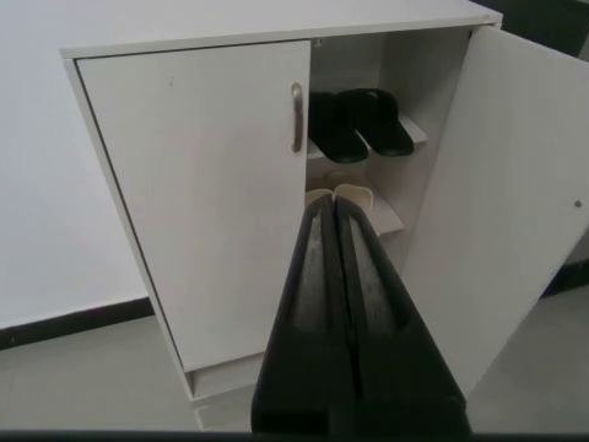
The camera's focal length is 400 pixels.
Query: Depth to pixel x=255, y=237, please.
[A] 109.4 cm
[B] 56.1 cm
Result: [B] 56.1 cm
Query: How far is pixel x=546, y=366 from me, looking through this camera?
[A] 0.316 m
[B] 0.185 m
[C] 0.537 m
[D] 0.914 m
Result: [D] 0.914 m
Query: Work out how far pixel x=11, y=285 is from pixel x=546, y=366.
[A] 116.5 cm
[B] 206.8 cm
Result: [A] 116.5 cm
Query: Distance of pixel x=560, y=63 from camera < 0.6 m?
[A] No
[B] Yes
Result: [B] Yes
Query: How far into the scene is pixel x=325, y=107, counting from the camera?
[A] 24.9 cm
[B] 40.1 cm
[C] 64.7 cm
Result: [C] 64.7 cm
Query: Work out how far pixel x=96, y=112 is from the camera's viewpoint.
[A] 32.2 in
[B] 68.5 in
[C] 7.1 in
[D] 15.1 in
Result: [D] 15.1 in
